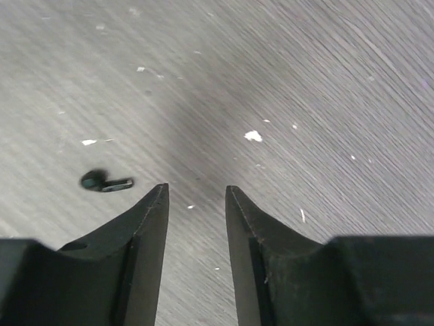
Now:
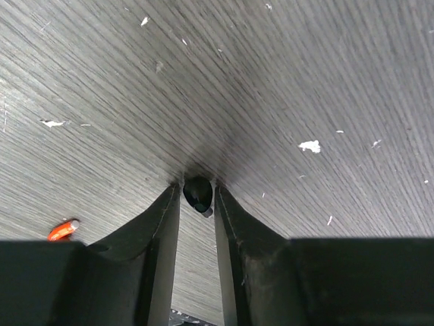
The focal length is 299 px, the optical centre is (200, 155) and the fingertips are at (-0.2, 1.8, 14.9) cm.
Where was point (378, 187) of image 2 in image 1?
[321, 168]
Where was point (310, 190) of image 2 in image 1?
[271, 180]
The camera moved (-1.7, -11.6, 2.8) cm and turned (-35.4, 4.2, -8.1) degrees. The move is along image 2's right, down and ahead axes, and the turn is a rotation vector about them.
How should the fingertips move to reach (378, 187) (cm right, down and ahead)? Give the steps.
In image 1: (321, 168)
Lens distortion: small
Without the rotation = (321, 168) rotated by (35.4, -4.2, 8.1) degrees = (324, -15)
Disparity in y = -15 − 187 = -202 px
Pixels from centre = -15 − 155 = -170 px
Depth = (focal length × move down − pixels from centre × move ahead) ÷ disparity = (299 × (-11.6) − (-170) × 2.8) ÷ (-202) = (-3468.4 − (-476)) ÷ (-202) = -2992.4 ÷ (-202) = 14.8 cm
Right of the camera = (x − centre x) × depth ÷ focal length = (378 − 200) × 14.8 ÷ 299 = 8.8 cm
Down from the camera = (y − centre y) × depth ÷ focal length = (187 − 155) × 14.8 ÷ 299 = 1.6 cm
From the fingertips = (right, down, depth) − fingertips = (8.8, 1.6, 14.8) − (-0.2, 1.8, 14.9) = (9.0, -0.2, -0.1) cm
Is that point where the fingertips would close? no
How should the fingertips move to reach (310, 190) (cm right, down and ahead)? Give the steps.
In image 1: (271, 180)
Lens distortion: small
Without the rotation = (271, 180) rotated by (35.4, -4.2, 8.1) degrees = (266, -10)
Disparity in y = -10 − 190 = -200 px
Pixels from centre = -10 − 155 = -165 px
Depth = (focal length × move down − pixels from centre × move ahead) ÷ disparity = (299 × (-11.6) − (-165) × 2.8) ÷ (-200) = (-3468.4 − (-462)) ÷ (-200) = -3006.4 ÷ (-200) = 15.0 cm
Right of the camera = (x − centre x) × depth ÷ focal length = (310 − 200) × 15.0 ÷ 299 = 5.5 cm
Down from the camera = (y − centre y) × depth ÷ focal length = (190 − 155) × 15.0 ÷ 299 = 1.8 cm
From the fingertips = (right, down, depth) − fingertips = (5.5, 1.8, 15.0) − (-0.2, 1.8, 14.9) = (5.7, 0.0, 0.1) cm
Is that point where the fingertips would close? no
